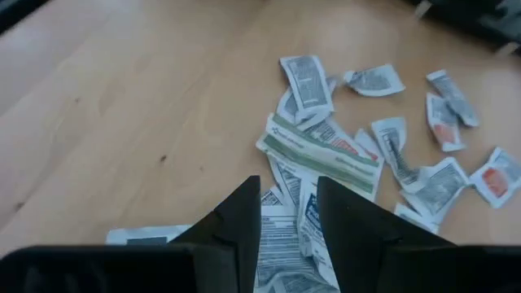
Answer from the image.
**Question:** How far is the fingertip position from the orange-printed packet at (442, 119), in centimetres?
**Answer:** approximately 19.8 centimetres

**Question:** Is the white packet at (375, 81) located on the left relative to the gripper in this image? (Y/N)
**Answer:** N

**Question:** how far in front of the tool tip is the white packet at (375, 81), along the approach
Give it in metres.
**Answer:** approximately 0.142 metres

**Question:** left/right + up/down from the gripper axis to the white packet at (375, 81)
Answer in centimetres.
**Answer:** 9.0 centimetres to the right, 2.7 centimetres up

